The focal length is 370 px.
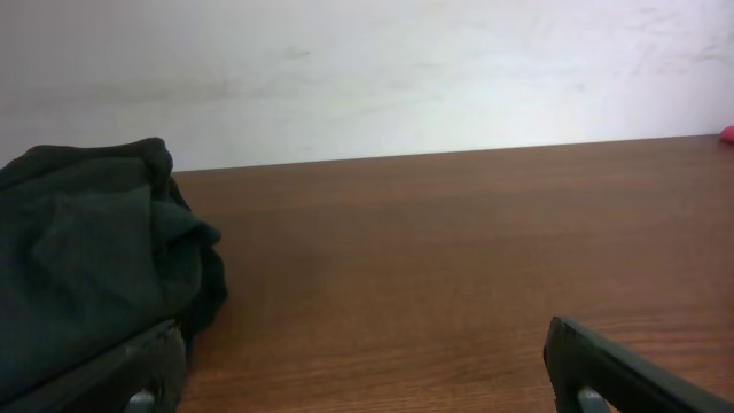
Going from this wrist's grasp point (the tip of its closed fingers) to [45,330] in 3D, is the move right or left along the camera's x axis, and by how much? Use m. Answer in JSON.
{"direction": "left", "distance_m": 0.164}

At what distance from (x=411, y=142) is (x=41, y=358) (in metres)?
0.531

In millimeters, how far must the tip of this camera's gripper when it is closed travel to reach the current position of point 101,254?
189

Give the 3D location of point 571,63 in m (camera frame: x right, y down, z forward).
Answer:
(0.320, -0.227, 0.582)

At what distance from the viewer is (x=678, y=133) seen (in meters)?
0.657

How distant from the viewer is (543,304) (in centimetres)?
32.8

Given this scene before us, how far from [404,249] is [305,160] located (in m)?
0.288

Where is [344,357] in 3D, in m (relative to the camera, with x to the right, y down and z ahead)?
(-0.019, 0.117, 0.289)

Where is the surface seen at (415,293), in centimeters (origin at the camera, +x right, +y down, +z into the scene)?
(4.4, 8.0, 34.8)

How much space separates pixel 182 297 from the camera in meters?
0.208

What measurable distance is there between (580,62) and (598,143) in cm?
14.9

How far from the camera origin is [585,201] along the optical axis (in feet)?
1.571

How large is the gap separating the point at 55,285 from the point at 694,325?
452mm

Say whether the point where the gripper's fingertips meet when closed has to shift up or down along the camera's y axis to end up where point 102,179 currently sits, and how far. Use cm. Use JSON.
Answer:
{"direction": "up", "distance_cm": 5.6}

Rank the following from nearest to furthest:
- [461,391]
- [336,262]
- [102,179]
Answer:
[461,391], [102,179], [336,262]

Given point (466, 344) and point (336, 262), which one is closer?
point (466, 344)

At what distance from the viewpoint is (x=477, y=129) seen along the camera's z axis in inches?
24.51

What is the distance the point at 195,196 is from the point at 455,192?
1.215 ft

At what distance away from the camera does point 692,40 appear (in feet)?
1.905

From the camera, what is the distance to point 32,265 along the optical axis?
0.207 metres

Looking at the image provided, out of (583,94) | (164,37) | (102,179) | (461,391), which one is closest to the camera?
(461,391)

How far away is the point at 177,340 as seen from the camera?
0.302 feet

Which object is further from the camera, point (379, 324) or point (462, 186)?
point (462, 186)

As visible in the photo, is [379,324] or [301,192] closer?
[379,324]

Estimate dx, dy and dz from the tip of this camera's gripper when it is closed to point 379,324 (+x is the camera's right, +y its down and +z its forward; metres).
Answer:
(0.010, 0.066, 0.222)

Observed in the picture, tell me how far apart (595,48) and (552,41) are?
75 millimetres

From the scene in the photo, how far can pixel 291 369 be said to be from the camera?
0.925 ft
